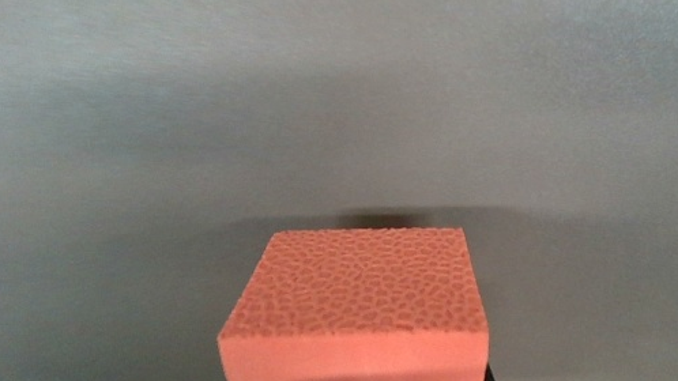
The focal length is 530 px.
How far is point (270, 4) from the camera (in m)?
0.174
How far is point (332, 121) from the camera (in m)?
0.183
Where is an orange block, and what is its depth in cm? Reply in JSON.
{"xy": [353, 339], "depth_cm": 11.9}
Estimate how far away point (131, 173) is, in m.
0.190
